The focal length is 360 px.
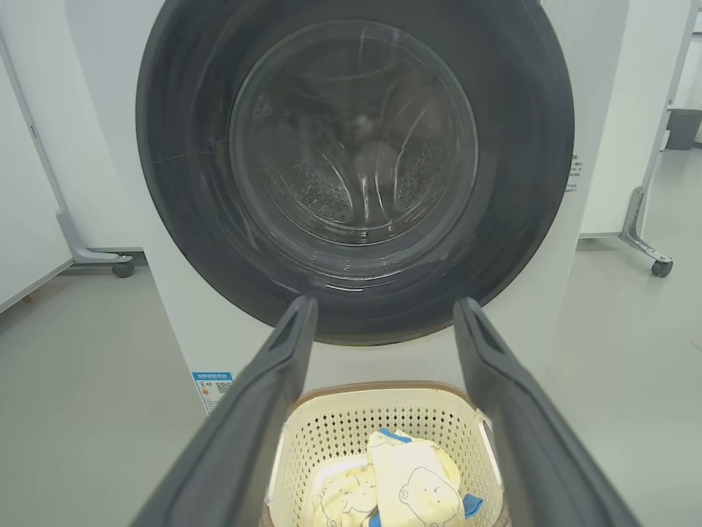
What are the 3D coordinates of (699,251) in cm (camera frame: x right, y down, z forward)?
(120.4, -4.0, 111.6)

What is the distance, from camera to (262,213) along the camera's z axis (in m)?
0.485

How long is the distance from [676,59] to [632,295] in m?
0.679

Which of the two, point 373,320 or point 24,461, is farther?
point 24,461

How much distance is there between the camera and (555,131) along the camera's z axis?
35.4 cm

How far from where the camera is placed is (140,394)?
0.768m

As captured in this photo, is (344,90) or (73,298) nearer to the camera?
(344,90)

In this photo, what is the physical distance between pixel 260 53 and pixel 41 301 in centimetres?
117.5

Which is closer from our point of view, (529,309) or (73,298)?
(529,309)

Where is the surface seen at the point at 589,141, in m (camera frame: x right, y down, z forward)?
(0.278, -0.143, 0.392)

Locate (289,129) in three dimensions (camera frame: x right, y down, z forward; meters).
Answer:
(-0.077, -0.167, 0.453)

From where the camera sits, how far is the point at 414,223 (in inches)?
19.69

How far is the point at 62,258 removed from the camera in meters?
1.180

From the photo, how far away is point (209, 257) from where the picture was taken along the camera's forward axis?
1.540 feet

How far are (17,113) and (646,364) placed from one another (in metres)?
1.697

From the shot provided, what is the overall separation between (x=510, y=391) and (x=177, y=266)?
515 mm

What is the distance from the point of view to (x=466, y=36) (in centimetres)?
34.2

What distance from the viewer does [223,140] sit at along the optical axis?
16.86 inches

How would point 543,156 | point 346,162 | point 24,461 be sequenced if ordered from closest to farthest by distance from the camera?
point 543,156 < point 346,162 < point 24,461

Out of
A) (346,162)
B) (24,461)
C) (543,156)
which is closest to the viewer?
(543,156)

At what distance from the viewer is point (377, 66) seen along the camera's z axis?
39.7 cm

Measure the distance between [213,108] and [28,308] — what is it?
1.099 m

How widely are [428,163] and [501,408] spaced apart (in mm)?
426
